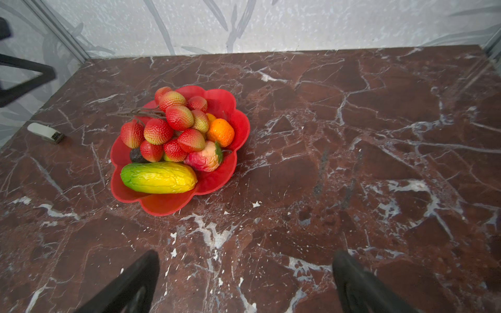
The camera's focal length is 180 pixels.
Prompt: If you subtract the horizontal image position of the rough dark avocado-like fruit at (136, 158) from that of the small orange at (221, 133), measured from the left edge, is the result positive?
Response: yes

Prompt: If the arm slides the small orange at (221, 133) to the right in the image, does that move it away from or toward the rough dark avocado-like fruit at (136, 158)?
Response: away from

